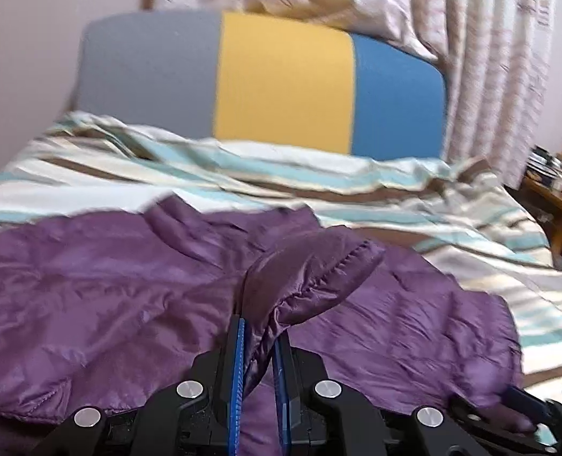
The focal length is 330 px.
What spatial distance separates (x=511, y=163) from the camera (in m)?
1.246

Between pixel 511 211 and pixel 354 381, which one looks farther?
pixel 511 211

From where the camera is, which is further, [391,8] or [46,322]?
[391,8]

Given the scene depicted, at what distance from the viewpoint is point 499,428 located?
0.466ft

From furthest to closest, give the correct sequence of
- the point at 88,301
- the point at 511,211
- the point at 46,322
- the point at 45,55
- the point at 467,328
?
the point at 45,55, the point at 511,211, the point at 467,328, the point at 88,301, the point at 46,322

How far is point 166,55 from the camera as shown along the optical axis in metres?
0.730

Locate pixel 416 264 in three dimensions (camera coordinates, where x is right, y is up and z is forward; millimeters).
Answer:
(143, -37, 328)

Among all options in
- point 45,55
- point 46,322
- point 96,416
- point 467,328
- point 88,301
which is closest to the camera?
point 96,416

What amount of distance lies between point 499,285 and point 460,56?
3.258 ft

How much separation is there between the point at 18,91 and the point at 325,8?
3.695 ft

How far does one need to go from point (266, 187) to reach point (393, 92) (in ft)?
1.732

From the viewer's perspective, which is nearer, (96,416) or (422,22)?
(96,416)

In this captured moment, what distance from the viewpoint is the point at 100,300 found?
0.696 feet

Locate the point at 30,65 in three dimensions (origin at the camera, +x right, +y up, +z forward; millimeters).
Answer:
(-895, 621, 842)

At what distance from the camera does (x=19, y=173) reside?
1.476 feet

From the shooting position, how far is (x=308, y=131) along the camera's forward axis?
873 millimetres

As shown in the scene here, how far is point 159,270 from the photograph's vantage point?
25.7 cm

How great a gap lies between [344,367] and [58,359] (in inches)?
7.21

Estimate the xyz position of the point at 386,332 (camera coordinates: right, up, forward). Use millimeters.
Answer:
(80, -77, 231)

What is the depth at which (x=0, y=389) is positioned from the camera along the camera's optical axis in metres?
0.121

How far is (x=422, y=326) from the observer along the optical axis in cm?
24.2

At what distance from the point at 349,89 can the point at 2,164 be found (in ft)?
4.340

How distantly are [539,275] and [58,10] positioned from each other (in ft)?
4.939
